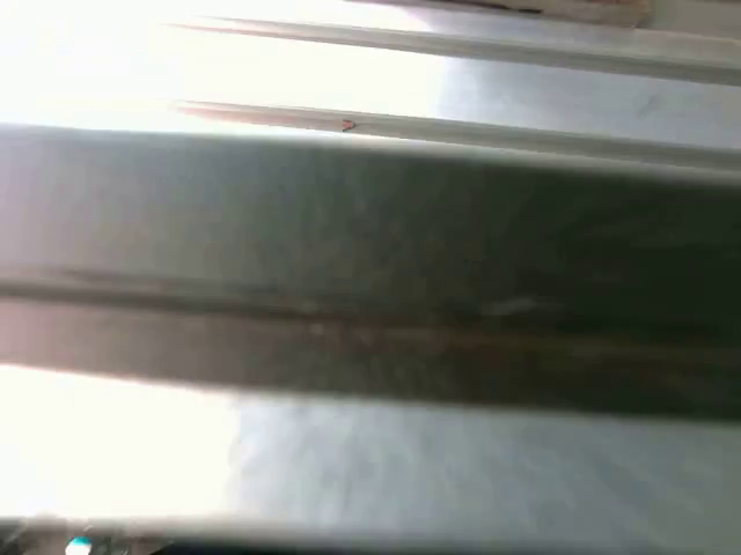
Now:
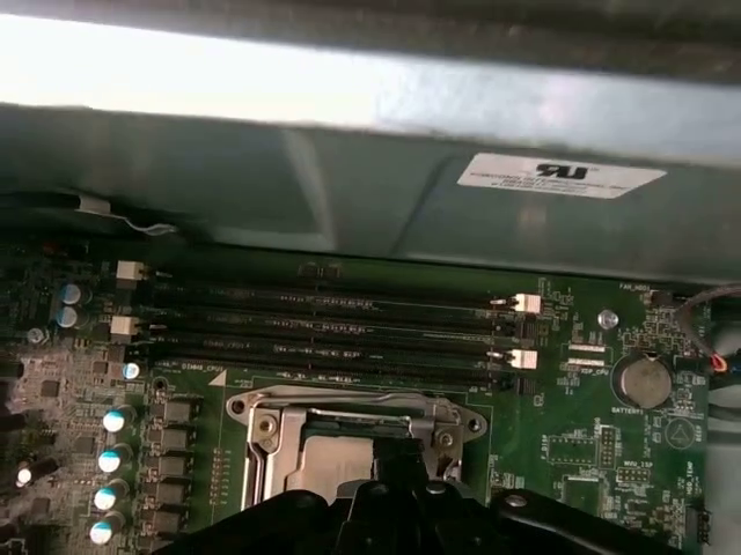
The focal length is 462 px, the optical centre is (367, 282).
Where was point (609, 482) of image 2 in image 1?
out of view
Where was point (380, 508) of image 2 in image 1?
out of view
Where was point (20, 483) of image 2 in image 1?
out of view
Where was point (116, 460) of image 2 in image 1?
[86, 547]
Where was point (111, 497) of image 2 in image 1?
out of view
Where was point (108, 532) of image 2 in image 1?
out of view
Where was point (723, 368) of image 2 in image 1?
out of view
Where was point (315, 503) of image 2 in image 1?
on the gripper
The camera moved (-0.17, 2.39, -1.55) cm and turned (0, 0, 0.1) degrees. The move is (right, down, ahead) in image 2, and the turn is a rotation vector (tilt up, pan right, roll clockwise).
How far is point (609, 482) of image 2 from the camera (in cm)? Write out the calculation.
In image 1: out of view, so can't triangulate
Depth ≈ 18.3 cm
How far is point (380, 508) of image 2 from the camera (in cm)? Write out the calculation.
In image 1: out of view, so can't triangulate
Depth ≈ 10.3 cm
